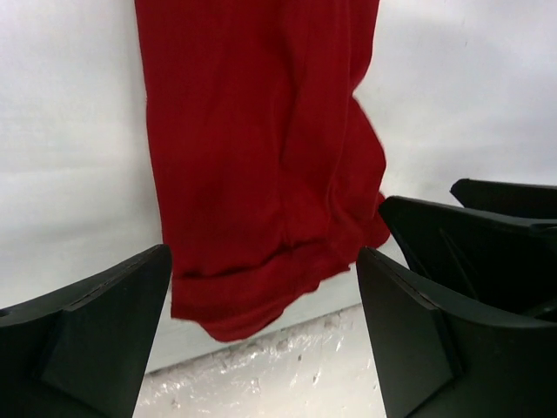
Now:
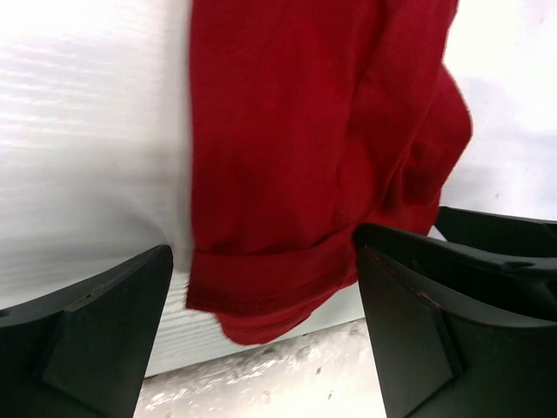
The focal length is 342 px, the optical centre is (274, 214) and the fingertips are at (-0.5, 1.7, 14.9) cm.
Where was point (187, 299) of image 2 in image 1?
[173, 311]
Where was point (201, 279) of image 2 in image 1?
[181, 297]
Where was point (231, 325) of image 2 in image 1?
[212, 328]
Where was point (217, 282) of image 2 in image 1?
[194, 298]
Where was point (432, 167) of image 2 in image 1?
[359, 192]
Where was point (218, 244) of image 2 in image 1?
[190, 271]
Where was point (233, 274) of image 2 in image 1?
[206, 291]
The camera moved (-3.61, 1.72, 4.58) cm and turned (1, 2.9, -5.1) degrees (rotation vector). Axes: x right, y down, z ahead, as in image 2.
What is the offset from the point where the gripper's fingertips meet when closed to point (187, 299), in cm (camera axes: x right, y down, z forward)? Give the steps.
Match in image 1: (173, 311)
Lens distortion: small
Corrected for the turn = (173, 311) rotated by (-1, -2.9, 5.1) degrees = (145, 309)
Parallax in x = 145 - 187 = -42 px
Pixels from centre = 145 - 274 = -129 px
Depth = (focal length * move right - pixels from centre * move ahead) / parallax = (342 * (-3.61) - (-129) * 4.58) / (-42) = (-1234.62 - (-590.82)) / (-42) = -643.8 / (-42) = 15.3 cm
Right of the camera = (x - centre x) * depth / focal length = (187 - 274) * 15.3 / 342 = -3.9 cm
Down from the camera = (y - centre y) * depth / focal length = (299 - 214) * 15.3 / 342 = 3.8 cm
Offset = (right, down, depth) - fingertips = (-3.9, 3.8, 15.3) - (-0.5, 1.7, 14.9) = (-3.4, 2.1, 0.4) cm
Would closing now pinch that exact spot? maybe
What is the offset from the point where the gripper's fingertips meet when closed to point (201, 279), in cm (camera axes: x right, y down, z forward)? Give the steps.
Match in image 1: (181, 297)
Lens distortion: small
Corrected for the turn = (181, 297) rotated by (-1, -2.9, 5.1) degrees = (154, 295)
Parallax in x = 154 - 201 = -47 px
Pixels from centre = 154 - 274 = -120 px
Depth = (focal length * move right - pixels from centre * move ahead) / parallax = (342 * (-3.61) - (-120) * 4.58) / (-47) = (-1234.62 - (-549.6)) / (-47) = -685.02 / (-47) = 14.6 cm
Right of the camera = (x - centre x) * depth / focal length = (201 - 274) * 14.6 / 342 = -3.1 cm
Down from the camera = (y - centre y) * depth / focal length = (279 - 214) * 14.6 / 342 = 2.8 cm
Offset = (right, down, depth) - fingertips = (-3.1, 2.8, 14.6) - (-0.5, 1.7, 14.9) = (-2.6, 1.1, -0.3) cm
Would closing now pinch that exact spot? maybe
